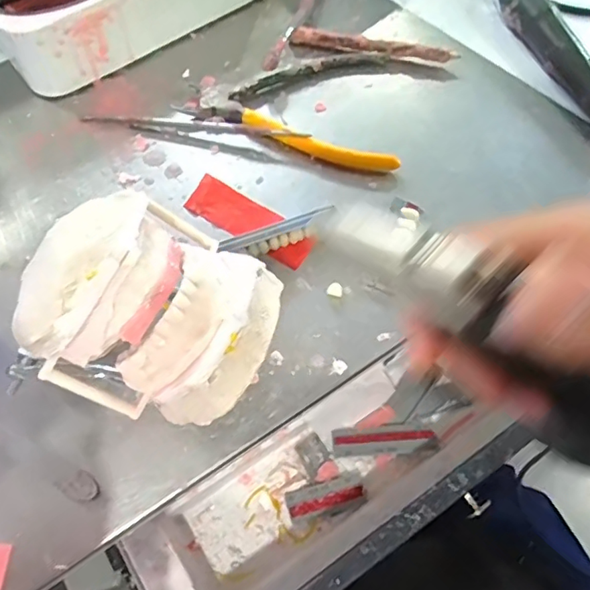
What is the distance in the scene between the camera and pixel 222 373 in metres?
0.204

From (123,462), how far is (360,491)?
21.4 centimetres

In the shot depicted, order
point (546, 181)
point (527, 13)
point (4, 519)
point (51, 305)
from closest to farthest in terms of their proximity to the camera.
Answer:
point (51, 305)
point (4, 519)
point (546, 181)
point (527, 13)

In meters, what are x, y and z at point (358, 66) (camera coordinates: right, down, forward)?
(0.045, -0.161, 0.378)

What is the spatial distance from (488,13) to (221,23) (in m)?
0.206

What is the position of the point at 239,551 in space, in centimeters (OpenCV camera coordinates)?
(-4.2, 19.7, 41.0)

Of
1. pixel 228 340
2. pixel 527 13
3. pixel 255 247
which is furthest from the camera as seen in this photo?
pixel 527 13

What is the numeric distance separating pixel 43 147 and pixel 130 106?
63 mm

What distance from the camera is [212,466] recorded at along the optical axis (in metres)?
0.271

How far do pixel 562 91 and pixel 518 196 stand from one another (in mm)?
93

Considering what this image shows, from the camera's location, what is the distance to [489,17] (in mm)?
412

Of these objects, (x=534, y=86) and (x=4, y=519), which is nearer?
(x=4, y=519)

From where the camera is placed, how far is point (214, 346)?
0.669ft

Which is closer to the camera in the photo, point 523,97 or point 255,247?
point 255,247

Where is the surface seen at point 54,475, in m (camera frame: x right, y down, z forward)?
(-0.117, 0.088, 0.261)

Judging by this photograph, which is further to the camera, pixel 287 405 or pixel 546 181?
pixel 546 181

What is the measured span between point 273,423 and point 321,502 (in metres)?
0.166

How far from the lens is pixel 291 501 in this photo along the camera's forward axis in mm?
414

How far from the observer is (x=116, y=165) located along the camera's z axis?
34.3cm

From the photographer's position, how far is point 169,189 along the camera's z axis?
335 mm

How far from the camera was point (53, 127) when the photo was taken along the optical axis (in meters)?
0.354

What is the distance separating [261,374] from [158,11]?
261 millimetres

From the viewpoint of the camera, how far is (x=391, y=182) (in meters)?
0.340
